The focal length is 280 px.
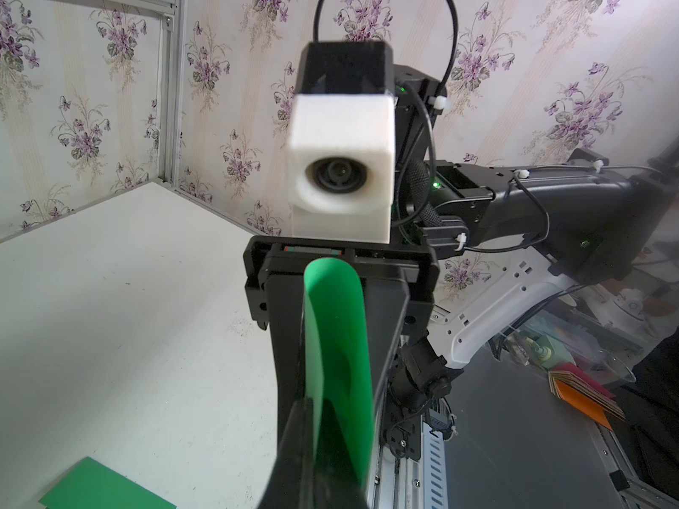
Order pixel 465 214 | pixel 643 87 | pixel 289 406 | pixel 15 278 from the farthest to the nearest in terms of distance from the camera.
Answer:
pixel 643 87 → pixel 15 278 → pixel 465 214 → pixel 289 406

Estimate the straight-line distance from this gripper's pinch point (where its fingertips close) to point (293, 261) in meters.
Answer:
0.073

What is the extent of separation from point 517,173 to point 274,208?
2.094 ft

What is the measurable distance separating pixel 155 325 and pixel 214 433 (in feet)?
0.648

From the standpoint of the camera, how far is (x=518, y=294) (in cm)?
41.5

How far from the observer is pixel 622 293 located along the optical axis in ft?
3.634

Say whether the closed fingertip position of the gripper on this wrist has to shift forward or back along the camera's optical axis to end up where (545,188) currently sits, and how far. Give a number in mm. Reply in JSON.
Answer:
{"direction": "forward", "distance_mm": 186}

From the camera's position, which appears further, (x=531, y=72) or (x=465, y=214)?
(x=531, y=72)

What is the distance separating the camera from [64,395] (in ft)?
1.130

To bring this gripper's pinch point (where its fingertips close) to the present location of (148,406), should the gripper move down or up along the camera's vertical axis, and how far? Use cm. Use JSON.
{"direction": "down", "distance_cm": 14.9}

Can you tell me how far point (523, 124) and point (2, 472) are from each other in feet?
3.027

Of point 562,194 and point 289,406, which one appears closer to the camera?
point 289,406

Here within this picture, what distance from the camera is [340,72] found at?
0.289ft

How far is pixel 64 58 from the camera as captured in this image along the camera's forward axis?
467mm

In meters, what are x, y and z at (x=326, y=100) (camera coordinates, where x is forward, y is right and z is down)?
(0.084, -0.004, -0.043)

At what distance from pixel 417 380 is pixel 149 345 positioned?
0.442 m

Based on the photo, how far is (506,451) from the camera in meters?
0.570

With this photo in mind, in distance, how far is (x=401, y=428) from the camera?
1.631ft

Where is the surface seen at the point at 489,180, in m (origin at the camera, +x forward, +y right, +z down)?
(0.278, 0.138, -0.065)

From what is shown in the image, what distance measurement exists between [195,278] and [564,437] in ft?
2.779

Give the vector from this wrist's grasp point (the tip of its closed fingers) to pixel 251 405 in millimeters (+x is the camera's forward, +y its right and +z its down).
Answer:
(341, -130, 170)

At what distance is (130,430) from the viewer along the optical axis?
1.146 feet

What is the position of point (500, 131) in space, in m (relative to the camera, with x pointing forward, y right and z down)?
(0.618, 0.329, -0.239)

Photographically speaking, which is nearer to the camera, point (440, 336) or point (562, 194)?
point (562, 194)

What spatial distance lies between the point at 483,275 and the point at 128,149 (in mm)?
950

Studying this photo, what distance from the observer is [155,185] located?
2.379 ft

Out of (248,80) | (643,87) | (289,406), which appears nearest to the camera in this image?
(289,406)
